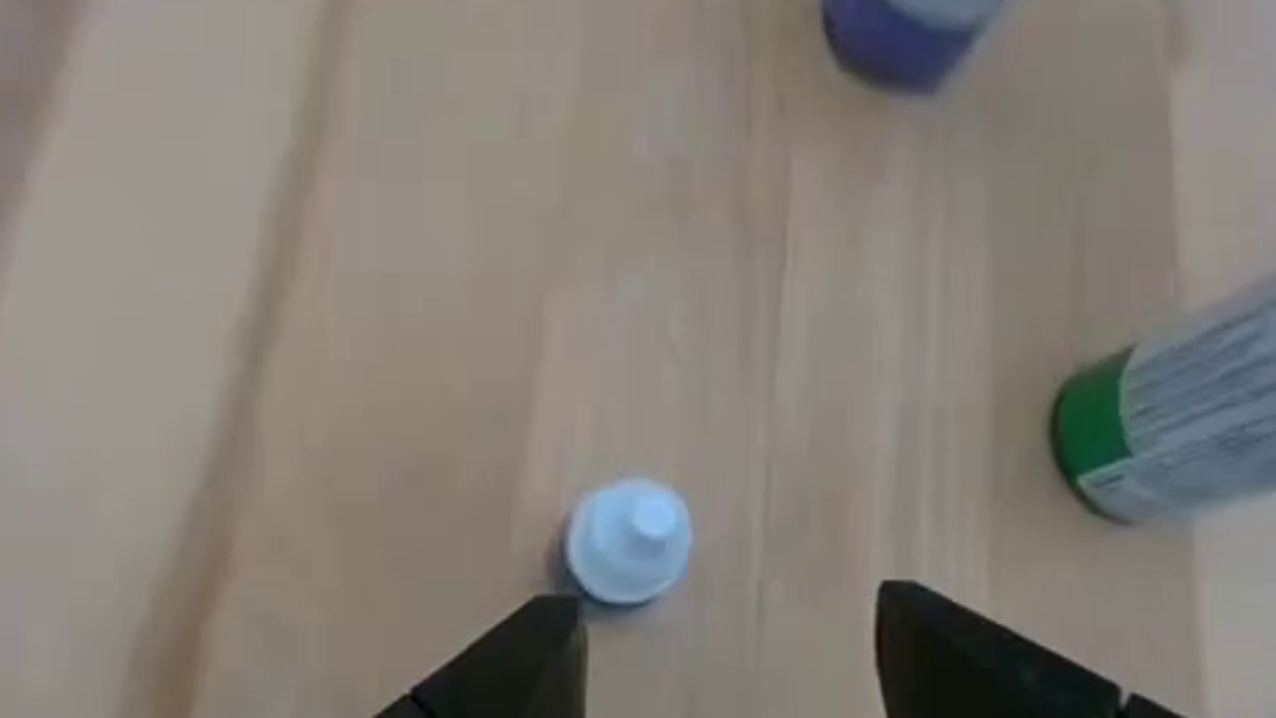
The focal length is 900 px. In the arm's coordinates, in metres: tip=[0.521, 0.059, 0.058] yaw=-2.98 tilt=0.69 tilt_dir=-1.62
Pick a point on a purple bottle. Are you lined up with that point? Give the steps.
Purple bottle: pixel (910, 12)
Where the gripper would land if it went straight down: (654, 657)
Gap right in the image: about 0.049 m
Gap up in the image: about 0.129 m
Image right, in the arm's axes = (cos(yaw), sin(yaw)) = (cos(-2.98), sin(-2.98)) = (-0.987, -0.161)
Image up, in the arm's axes = (-sin(yaw), cos(yaw)) = (0.161, -0.987)
Move = gap right * image right + gap up * image up = 0.049 * (-0.987, -0.161) + 0.129 * (0.161, -0.987) = (-0.028, -0.135) m
Target = tip + move = (0.521, 0.059) + (-0.028, -0.135) = (0.493, -0.076) m
Length of the move = sqrt((-0.028)^2 + (-0.135)^2) = 0.138 m
Lined up (within 0.02 m)? 0.138 >= 0.02, so no
